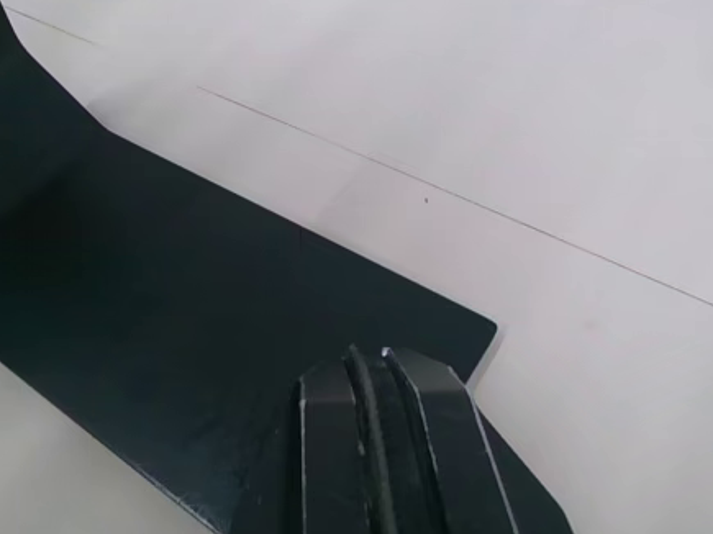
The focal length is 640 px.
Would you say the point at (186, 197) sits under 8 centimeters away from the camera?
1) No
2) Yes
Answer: 1
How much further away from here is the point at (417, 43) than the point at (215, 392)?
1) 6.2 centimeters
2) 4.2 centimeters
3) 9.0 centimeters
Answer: 1
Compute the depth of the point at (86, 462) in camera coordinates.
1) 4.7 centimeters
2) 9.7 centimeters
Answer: 2
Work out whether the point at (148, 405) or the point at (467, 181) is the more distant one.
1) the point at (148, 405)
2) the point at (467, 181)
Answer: 2
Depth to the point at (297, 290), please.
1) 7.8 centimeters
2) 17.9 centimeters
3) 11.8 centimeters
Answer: 3
